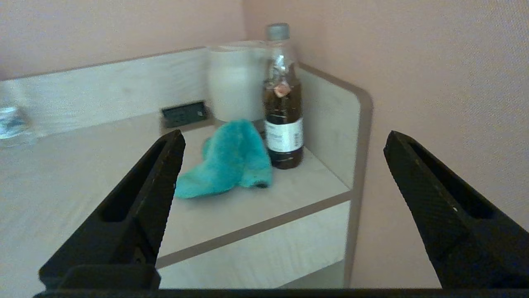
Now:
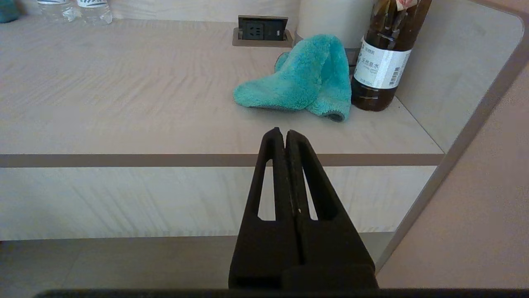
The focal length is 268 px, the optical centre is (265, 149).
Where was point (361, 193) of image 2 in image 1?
[301, 241]
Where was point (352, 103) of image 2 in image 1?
[273, 167]
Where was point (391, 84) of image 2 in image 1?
[296, 146]
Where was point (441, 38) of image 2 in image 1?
[319, 104]
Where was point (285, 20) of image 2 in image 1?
[202, 102]
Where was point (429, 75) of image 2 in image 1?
[321, 131]
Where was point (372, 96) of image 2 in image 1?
[286, 158]
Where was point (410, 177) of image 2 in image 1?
[334, 215]
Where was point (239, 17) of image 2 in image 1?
[162, 110]
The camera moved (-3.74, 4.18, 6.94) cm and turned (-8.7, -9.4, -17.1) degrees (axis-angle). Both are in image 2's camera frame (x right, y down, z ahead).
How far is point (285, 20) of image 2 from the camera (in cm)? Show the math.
In image 1: (202, 102)
Lens distortion: small
With the camera's turn undone = (202, 102) rotated by (8.7, 9.4, 17.1) degrees = (268, 50)
Parallax in y = 50 − 20 = 30 px
Pixels from centre = 50 − 149 = -99 px
Depth = (focal length × move down − pixels from centre × move ahead) ÷ parallax = (268 × 4.18 − (-99) × 6.94) ÷ 30 = (1120.24 − (-687.06)) ÷ 30 = 1807.3 ÷ 30 = 60.2 cm
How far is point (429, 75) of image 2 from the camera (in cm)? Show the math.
In image 1: (321, 131)
Lens distortion: small
With the camera's turn undone = (321, 131) rotated by (8.7, 9.4, 17.1) degrees = (379, 113)
Parallax in x = 379 − 429 = -50 px
Pixels from centre = 379 − 265 = 114 px
Depth = (focal length × move right − pixels from centre × move ahead) ÷ parallax = (268 × (-3.74) − 114 × 6.94) ÷ (-50) = (-1002.32 − 791.16) ÷ (-50) = -1793.48 ÷ (-50) = 35.9 cm
